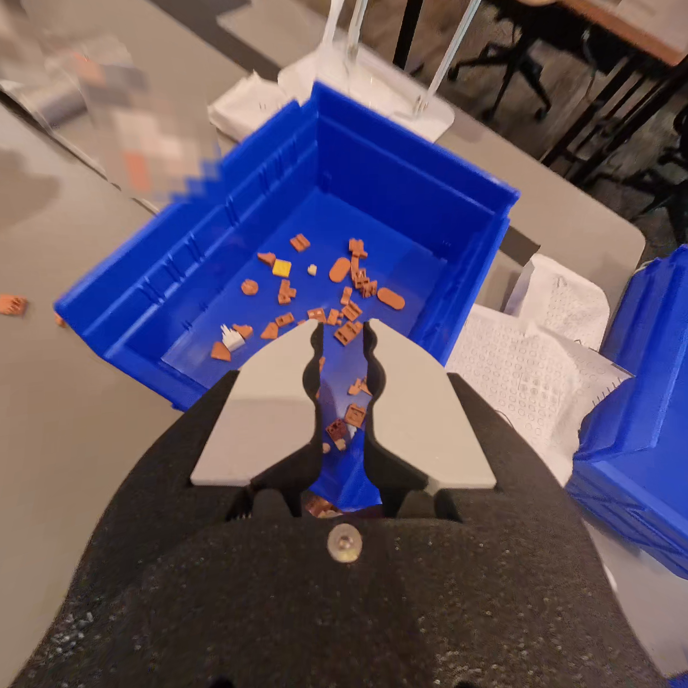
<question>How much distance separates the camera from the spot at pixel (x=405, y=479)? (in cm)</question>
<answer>Approx. 6.8cm.</answer>
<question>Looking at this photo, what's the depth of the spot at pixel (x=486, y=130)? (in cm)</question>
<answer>Approx. 43.6cm.</answer>
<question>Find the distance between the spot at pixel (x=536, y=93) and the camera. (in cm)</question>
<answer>Approx. 193.4cm.</answer>
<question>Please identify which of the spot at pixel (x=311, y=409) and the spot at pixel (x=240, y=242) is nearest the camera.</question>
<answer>The spot at pixel (x=311, y=409).</answer>
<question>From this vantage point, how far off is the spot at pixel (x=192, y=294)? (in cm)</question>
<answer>Approx. 25.0cm.</answer>
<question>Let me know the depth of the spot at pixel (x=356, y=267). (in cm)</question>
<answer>Approx. 31.5cm.</answer>
